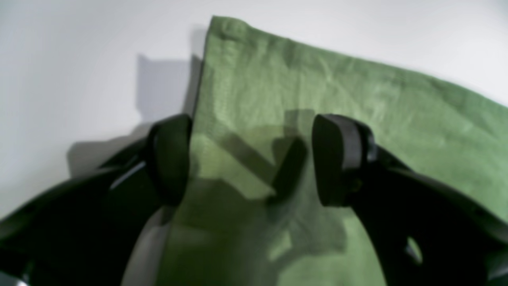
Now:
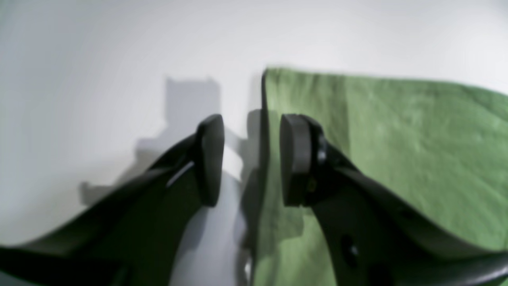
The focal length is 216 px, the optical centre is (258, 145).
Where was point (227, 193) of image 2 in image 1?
hidden
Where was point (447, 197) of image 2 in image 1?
hidden
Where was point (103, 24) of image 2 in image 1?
out of view
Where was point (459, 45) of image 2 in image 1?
[436, 34]
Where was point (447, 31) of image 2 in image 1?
[425, 15]
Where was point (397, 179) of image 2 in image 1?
hidden
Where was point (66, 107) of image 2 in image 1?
out of view
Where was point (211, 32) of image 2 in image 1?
out of view
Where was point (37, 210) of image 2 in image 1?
out of view
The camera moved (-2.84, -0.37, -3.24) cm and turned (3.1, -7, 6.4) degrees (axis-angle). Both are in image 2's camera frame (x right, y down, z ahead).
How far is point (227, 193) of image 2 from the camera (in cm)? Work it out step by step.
Match in image 1: hidden, so can't triangulate
Estimated depth: about 15.0 cm
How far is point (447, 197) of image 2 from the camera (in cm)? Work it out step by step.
Match in image 1: hidden, so can't triangulate
Estimated depth: about 14.2 cm
